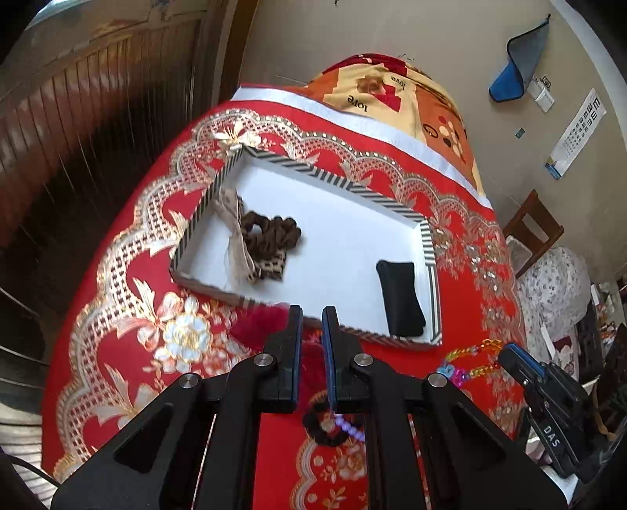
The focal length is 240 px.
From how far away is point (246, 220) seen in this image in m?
0.270

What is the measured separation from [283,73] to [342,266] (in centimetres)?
69.6

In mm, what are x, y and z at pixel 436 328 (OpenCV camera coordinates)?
(168, 95, 282)

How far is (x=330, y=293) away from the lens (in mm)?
292

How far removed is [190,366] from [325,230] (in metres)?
0.245

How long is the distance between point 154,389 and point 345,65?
802mm

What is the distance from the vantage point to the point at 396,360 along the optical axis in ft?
0.896

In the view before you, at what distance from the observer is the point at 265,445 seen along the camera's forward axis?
0.600 ft

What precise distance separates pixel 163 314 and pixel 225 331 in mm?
71

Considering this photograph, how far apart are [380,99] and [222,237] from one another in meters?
0.473

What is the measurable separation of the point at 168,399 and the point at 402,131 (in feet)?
1.876

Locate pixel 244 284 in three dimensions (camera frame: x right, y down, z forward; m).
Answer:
(-0.074, 0.030, 0.262)

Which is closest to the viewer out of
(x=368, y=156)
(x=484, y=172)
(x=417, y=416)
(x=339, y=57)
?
(x=417, y=416)

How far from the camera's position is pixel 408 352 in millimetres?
284

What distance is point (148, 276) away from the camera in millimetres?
228

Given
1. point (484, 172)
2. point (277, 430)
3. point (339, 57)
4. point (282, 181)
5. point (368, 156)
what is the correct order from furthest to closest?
point (484, 172), point (339, 57), point (368, 156), point (282, 181), point (277, 430)

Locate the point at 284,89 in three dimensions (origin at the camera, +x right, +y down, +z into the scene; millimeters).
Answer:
(-53, -348, 414)

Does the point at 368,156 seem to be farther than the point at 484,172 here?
No

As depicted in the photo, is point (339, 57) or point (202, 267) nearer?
point (202, 267)

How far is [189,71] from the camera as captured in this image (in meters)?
0.418

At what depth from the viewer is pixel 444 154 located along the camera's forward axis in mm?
490

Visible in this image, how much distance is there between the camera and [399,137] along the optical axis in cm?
45.3

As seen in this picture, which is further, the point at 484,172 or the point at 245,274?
the point at 484,172
